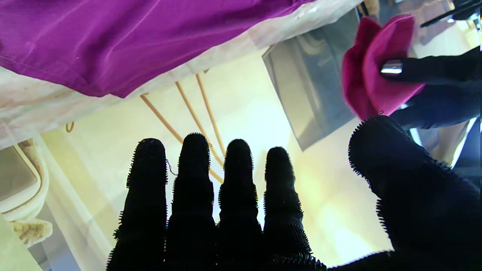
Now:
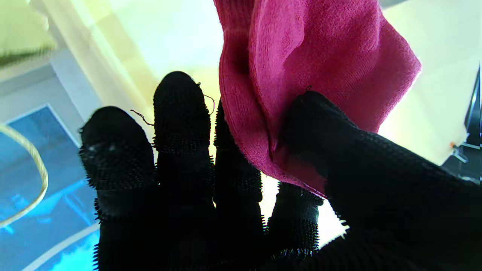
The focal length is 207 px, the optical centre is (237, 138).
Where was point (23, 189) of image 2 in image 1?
out of view
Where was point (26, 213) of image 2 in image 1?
out of view
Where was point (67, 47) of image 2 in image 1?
[67, 248]
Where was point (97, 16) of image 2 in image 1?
[95, 211]
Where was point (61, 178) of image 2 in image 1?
out of view
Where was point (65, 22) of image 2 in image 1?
[67, 223]
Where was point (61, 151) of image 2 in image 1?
out of view
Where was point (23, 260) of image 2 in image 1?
out of view
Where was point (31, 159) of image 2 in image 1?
out of view
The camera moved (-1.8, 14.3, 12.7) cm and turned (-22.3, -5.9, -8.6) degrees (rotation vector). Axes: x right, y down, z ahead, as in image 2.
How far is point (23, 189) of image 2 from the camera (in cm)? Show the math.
In image 1: out of view, so can't triangulate
Depth by eye: about 30.7 cm
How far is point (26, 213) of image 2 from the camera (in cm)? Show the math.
In image 1: out of view, so can't triangulate
Depth by eye: about 31.4 cm
